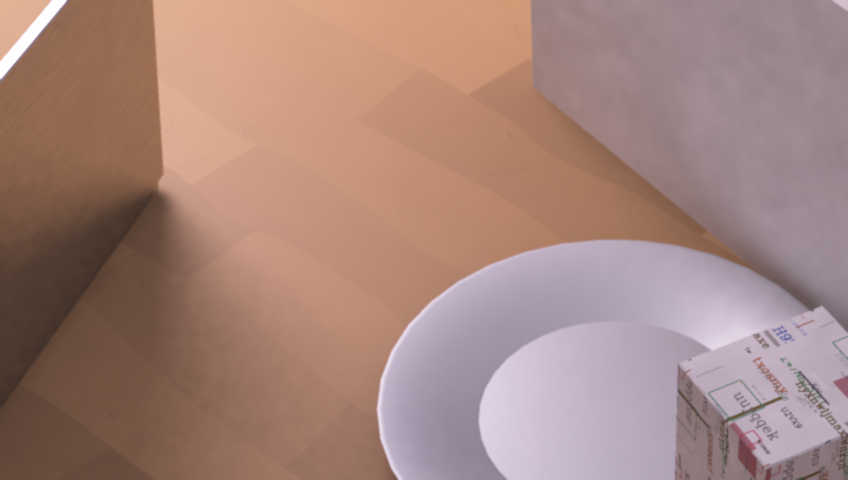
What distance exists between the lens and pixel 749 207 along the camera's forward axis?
4.392ft

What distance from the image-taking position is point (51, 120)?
1.26m

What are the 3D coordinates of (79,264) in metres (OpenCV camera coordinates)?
(-0.200, 0.014, 1.356)

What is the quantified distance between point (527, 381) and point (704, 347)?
4.04 inches

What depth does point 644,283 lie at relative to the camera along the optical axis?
1342 mm

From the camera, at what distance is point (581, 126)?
146.9 centimetres

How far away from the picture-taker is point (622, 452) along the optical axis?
125.5 cm

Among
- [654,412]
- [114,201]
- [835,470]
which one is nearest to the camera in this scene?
[835,470]

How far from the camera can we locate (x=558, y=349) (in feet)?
4.32

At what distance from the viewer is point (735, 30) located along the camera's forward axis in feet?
4.18

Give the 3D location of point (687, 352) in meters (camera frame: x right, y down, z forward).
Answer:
(0.148, 0.063, 1.309)

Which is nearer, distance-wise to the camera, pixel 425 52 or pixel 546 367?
pixel 546 367

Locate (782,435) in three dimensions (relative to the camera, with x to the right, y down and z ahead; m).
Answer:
(0.150, 0.082, 0.978)

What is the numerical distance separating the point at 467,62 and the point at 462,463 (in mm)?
364

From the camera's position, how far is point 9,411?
4.293 ft

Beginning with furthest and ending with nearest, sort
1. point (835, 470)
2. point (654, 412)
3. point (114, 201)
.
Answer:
point (114, 201), point (654, 412), point (835, 470)

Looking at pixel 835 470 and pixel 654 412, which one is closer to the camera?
pixel 835 470

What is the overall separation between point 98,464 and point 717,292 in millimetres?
362

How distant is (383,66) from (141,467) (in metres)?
0.37

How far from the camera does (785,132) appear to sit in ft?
4.18

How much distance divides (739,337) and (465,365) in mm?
155

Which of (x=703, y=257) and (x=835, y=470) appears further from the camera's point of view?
(x=703, y=257)

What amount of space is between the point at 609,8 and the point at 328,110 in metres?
0.21
